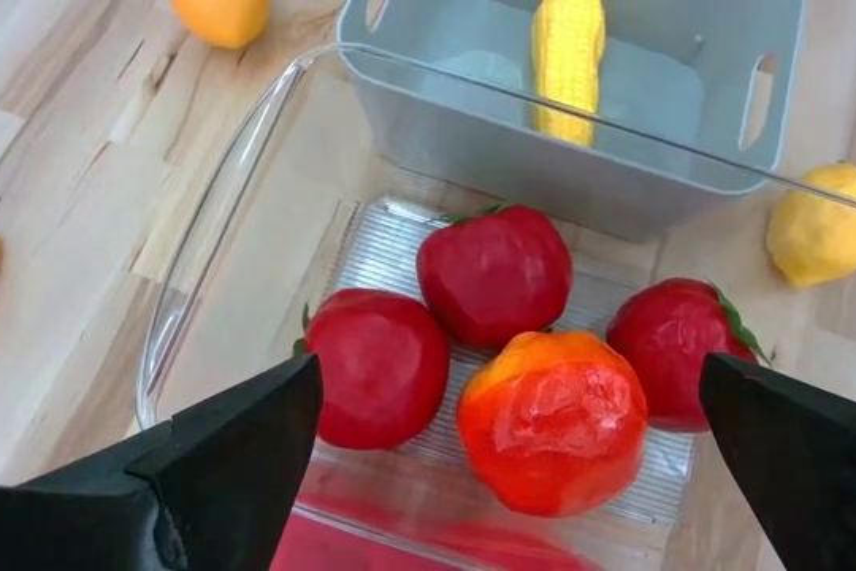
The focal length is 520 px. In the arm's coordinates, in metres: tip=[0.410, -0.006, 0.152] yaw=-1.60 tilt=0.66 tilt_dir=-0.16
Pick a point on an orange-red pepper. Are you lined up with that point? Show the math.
Orange-red pepper: pixel (555, 419)
Spot straight below the gripper: (471, 412)
Error right in the image ≈ 0.029 m
Error up in the image ≈ -0.003 m
Image right, in the arm's axes = (cos(yaw), sin(yaw)) = (cos(-1.60), sin(-1.60)) = (-0.029, -1.000)
Image up, in the arm's axes = (-sin(yaw), cos(yaw)) = (1.000, -0.029)
Move = error right * image right + error up * image up = 0.029 * (-0.029, -1.000) + (-0.003) * (1.000, -0.029) = (-0.004, -0.029) m
Target = tip + move = (0.410, -0.006) + (-0.004, -0.029) = (0.406, -0.035) m
Length of the move = sqrt((-0.004)^2 + (-0.029)^2) = 0.029 m
Lined up (within 0.02 m)? 0.029 >= 0.02, so no
